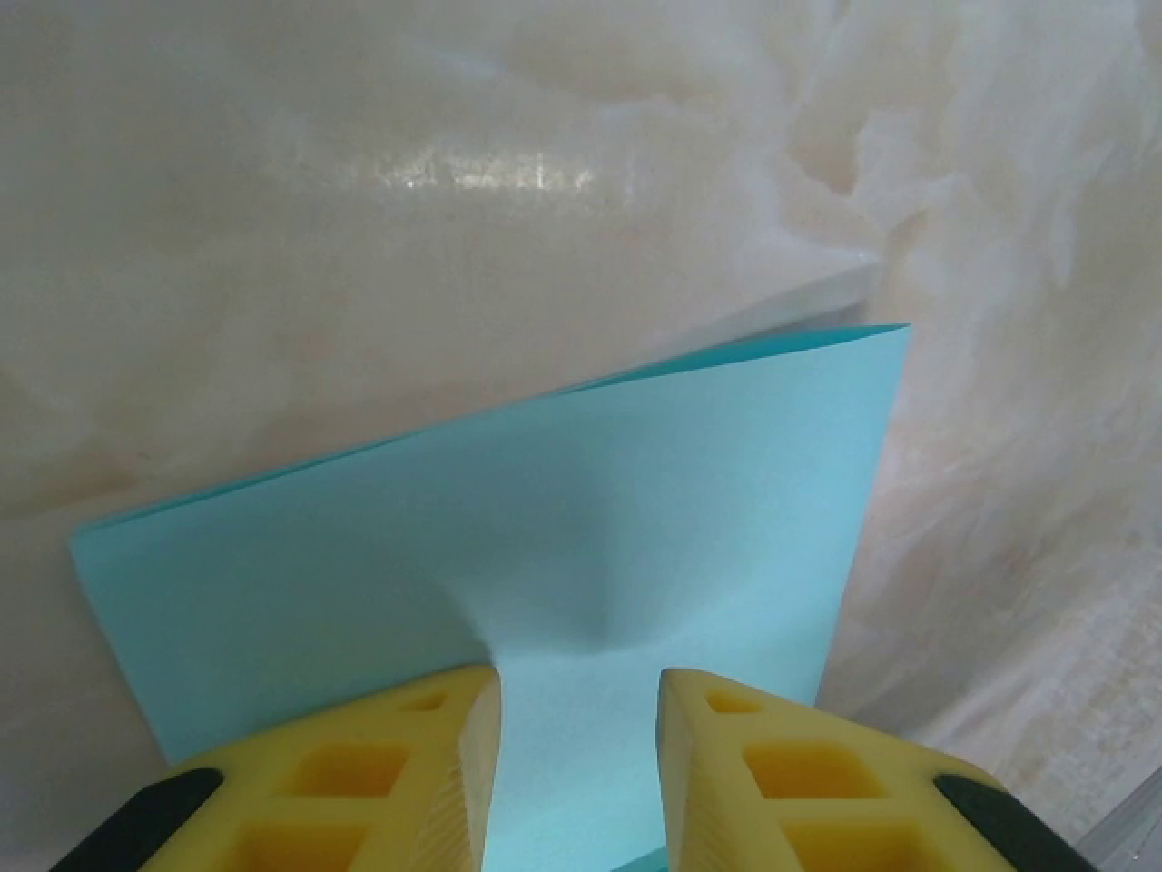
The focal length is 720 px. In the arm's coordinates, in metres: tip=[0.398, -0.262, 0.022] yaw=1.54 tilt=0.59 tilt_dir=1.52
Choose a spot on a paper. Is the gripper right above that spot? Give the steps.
Paper: at (600, 535)
Spot straight below the gripper: (552, 677)
Error right in the picture ≈ 0.006 m
Error up in the picture ≈ 0.021 m
Picture right, in the arm's axes = (cos(yaw), sin(yaw)) = (cos(1.54), sin(1.54)) = (0.031, 1.000)
Picture up, in the arm's axes = (-sin(yaw), cos(yaw)) = (-1.000, 0.031)
Move = error right × picture right + error up × picture up = 0.006 × (0.031, 1.000) + 0.021 × (-1.000, 0.031) = (-0.021, 0.007) m
New position = tip + move = (0.398, -0.262) + (-0.021, 0.007) = (0.377, -0.255) m
Distance to move = √((-0.021)² + 0.007²) = 0.022 m
Lined up (within 0.02 m)? 0.022 ≥ 0.02, so no
